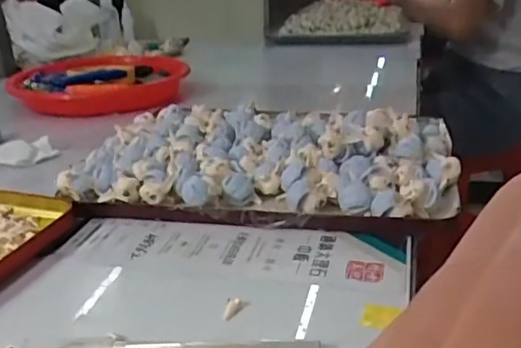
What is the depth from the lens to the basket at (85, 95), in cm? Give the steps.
Opposite edges: (5, 89), (190, 71)
Real size across the view: about 23.6 cm
Size in the image = sqrt((190 - 5)^2 + (89 - 71)^2) = 186 px
Focal length: about 580 px
Depth = focal length * real size / size in the image = 580 * 23.6 / 186 = 73.6 cm
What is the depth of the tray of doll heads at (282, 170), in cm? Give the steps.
Opposite edges: (58, 173), (456, 188)
Real size across the view: about 33.5 cm
Size in the image = sqrt((456 - 58)^2 + (188 - 173)^2) = 398 px
Depth = focal length * real size / size in the image = 580 * 33.5 / 398 = 48.8 cm
